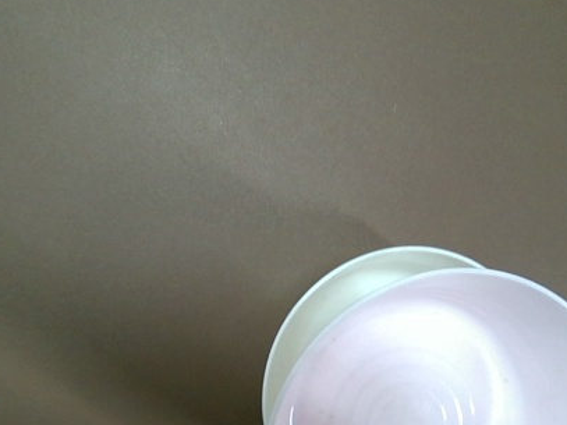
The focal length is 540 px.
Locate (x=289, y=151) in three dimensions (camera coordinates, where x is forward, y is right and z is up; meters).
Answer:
(0.247, 0.003, 0.027)

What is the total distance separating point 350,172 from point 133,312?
11.7 centimetres

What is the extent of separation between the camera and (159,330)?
0.242 m

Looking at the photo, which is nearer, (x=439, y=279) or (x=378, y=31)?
(x=439, y=279)

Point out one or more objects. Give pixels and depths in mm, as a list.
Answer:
- pink bowl [457,422]: 192 mm
- white bowl [346,319]: 194 mm

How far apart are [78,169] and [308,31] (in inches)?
4.63

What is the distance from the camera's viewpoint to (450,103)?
254 mm

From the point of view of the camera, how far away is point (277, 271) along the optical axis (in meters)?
0.246

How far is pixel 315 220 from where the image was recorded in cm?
24.8

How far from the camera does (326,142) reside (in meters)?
0.248

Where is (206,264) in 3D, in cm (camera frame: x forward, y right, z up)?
(24.4, -3.4, -2.4)

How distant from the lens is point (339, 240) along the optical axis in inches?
9.80

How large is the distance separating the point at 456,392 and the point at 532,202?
0.112 meters

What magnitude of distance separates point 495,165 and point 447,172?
2.4 cm

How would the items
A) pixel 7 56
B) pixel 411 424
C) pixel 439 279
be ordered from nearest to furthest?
pixel 439 279, pixel 411 424, pixel 7 56

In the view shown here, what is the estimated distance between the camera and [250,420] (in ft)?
0.805

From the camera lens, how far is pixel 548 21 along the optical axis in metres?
0.258

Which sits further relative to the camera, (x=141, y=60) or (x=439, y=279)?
(x=141, y=60)
